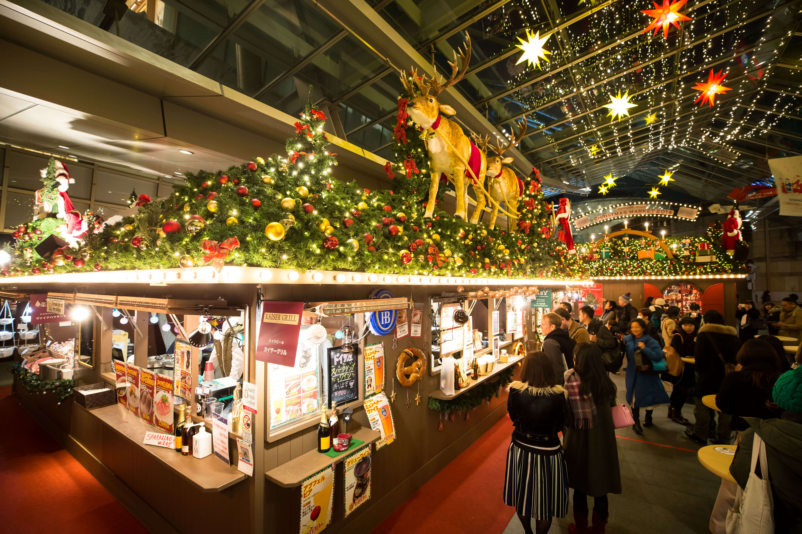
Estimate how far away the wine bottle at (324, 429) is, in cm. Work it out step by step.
Endpoints: (324, 405), (324, 452)
True size ≈ 40.5 cm
Size in the image = 452 − 405 = 47 px
Focal length ≈ 340 px
Distance = focal length × true size ÷ size in the image = 340 × 40.5 ÷ 47 = 293.0 cm
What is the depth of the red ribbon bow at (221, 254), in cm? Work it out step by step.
Endpoints: (200, 245), (239, 245)
True size ≈ 21.4 cm
Size in the image = 239 − 200 = 39 px
Distance = focal length × true size ÷ size in the image = 340 × 21.4 ÷ 39 = 186.6 cm
